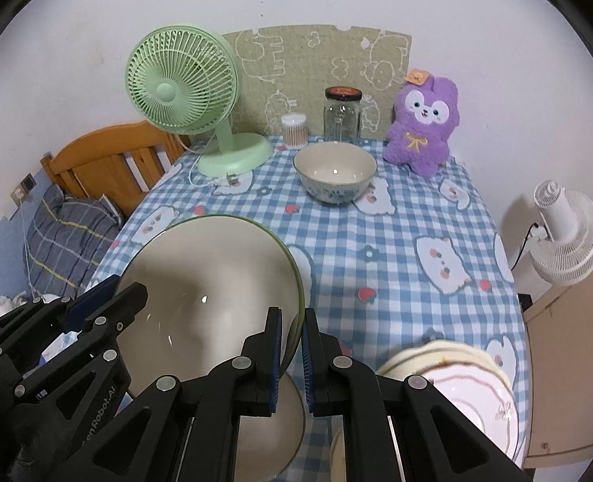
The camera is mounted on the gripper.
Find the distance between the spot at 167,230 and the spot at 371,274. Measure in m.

around 0.242 m

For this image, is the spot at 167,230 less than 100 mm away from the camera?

no

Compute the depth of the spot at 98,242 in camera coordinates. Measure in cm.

around 67.6 cm

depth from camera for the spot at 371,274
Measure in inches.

around 11.7 in

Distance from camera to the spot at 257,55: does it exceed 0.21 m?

yes

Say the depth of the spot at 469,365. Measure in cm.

around 16.5 cm

